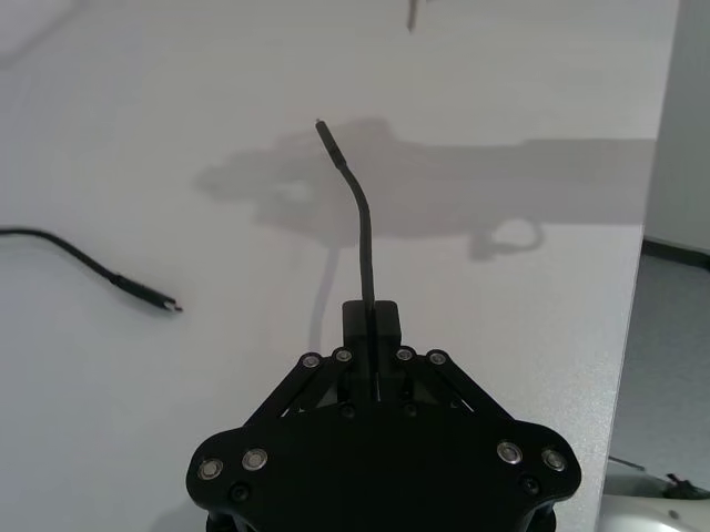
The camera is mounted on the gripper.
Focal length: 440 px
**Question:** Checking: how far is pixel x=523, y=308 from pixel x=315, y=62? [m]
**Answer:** 0.291

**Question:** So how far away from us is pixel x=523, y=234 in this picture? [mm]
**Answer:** 268

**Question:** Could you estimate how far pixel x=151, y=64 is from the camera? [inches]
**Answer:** 15.9

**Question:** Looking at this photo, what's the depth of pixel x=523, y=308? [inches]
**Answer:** 9.4

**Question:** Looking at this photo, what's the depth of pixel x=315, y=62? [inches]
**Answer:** 15.6

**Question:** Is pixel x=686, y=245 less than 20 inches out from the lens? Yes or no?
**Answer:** no

